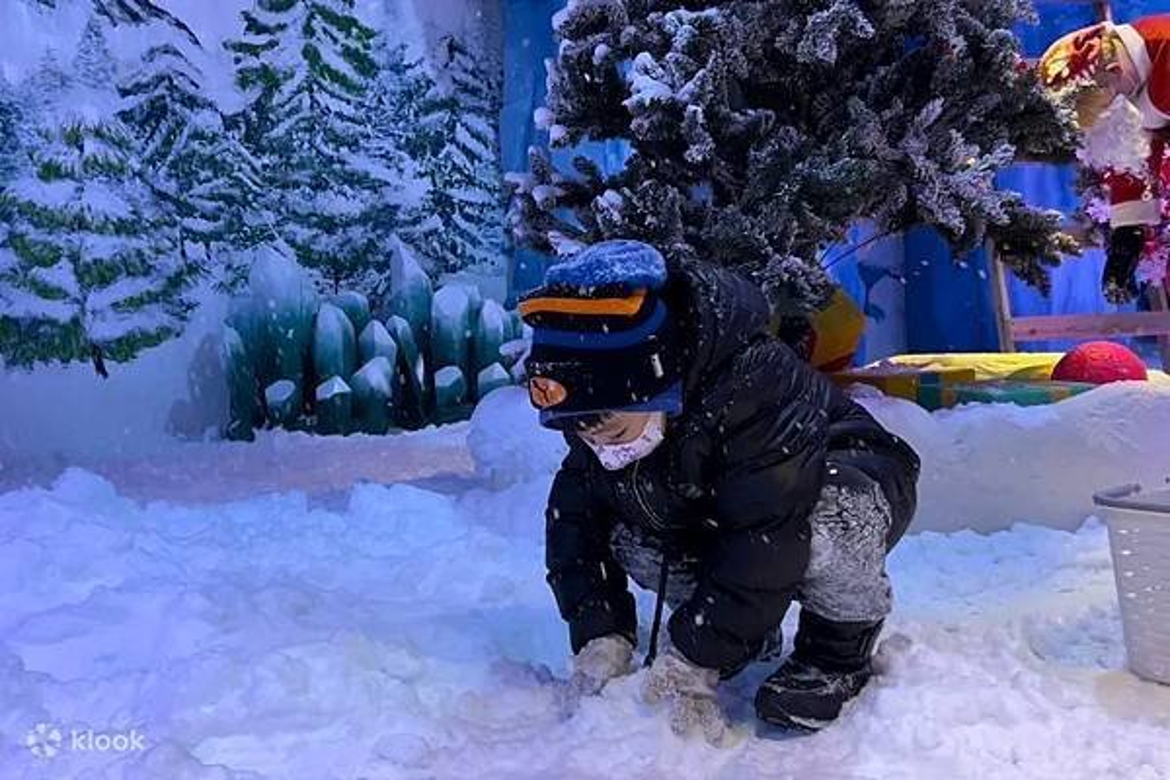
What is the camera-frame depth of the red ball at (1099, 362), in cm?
315.4
